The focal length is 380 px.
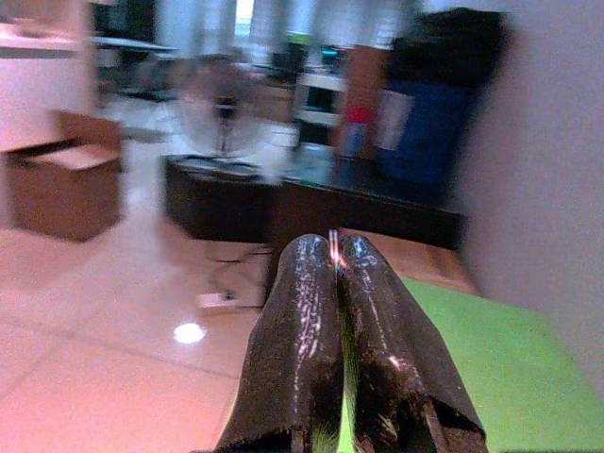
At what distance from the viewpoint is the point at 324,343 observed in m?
0.061

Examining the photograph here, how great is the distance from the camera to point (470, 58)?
0.977 m

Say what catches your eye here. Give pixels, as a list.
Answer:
- open cardboard box (67, 185)
- standing fan (221, 105)

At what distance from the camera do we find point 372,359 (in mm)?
60

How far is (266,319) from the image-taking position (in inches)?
2.66

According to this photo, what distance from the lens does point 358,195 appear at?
97.6 centimetres

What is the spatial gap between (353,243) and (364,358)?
0.028m

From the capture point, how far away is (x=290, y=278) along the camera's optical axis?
0.245ft

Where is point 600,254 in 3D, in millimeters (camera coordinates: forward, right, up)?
(527, 417, -39)

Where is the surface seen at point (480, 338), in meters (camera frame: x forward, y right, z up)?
(0.551, 0.260, -0.163)

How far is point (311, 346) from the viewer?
6.0cm

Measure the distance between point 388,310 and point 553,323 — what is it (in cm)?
66.5

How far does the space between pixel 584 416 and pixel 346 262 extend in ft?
1.789

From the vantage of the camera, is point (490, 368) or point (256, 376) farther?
point (490, 368)

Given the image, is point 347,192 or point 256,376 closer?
point 256,376

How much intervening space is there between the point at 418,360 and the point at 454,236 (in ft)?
3.265

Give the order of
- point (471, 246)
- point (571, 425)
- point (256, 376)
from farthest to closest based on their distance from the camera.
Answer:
point (471, 246) > point (571, 425) > point (256, 376)

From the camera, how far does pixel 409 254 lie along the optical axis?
0.918m
